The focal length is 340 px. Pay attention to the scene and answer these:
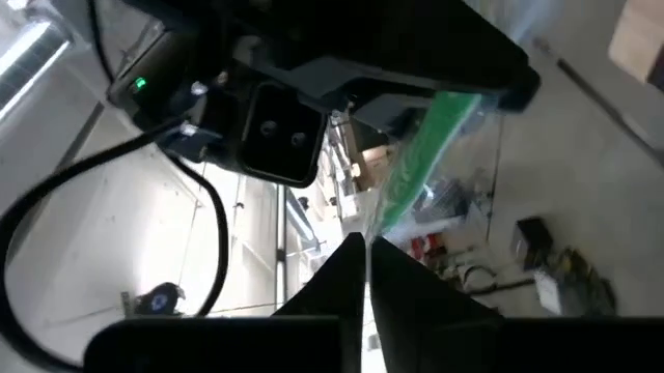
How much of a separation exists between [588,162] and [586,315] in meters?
1.276

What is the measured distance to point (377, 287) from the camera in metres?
0.088

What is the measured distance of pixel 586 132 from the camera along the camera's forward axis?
2005 mm

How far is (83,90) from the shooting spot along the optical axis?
9.257 feet

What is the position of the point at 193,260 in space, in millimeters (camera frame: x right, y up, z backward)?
(-1417, -712, -3353)

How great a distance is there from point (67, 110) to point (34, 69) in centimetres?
51.6

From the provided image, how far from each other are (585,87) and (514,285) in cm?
199.5

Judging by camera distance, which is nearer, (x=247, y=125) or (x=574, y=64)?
(x=247, y=125)

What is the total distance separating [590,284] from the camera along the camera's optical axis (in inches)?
94.67

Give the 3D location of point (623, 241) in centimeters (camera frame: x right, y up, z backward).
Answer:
(170.6, -31.0, -196.8)

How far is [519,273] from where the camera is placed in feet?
10.952

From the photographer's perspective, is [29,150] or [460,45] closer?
[460,45]

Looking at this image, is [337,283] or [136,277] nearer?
[337,283]

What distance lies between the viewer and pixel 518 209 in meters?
3.366

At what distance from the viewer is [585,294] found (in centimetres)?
249.5

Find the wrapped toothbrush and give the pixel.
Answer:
(369, 240)

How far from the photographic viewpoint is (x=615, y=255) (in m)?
2.069

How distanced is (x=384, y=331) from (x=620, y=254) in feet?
8.602
